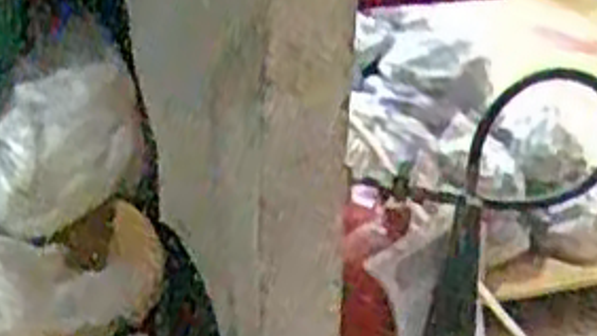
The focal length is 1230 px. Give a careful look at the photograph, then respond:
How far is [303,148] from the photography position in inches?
54.81

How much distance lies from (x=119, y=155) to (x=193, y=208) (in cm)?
19.6

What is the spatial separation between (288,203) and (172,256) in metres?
0.284

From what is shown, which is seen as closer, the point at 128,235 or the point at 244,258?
the point at 244,258

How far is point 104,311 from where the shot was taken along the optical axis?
1604mm

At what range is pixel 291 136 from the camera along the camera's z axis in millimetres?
1387

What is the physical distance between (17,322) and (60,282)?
0.187m

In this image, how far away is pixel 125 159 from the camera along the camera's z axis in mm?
1753

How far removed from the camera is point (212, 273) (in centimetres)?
155.2

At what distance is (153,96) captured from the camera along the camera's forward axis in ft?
5.763

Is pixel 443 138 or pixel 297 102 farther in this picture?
pixel 443 138

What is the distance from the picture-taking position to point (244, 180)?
148.5 centimetres

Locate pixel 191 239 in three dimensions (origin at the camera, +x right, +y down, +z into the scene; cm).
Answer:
(-14.2, 9.6, 162.8)

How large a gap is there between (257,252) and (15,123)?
1.701 feet

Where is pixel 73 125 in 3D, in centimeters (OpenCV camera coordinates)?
(-32.8, -6.1, 180.1)

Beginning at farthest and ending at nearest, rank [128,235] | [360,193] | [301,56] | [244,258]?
1. [360,193]
2. [128,235]
3. [244,258]
4. [301,56]

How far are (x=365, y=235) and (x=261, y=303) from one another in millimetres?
229

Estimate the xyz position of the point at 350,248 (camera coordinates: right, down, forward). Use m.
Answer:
(0.070, 0.109, 1.654)

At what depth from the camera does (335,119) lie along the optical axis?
1.373 m

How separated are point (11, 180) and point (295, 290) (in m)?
0.535

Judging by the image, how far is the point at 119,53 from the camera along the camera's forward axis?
1861 mm

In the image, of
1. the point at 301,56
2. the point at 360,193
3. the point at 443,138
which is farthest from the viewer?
the point at 443,138
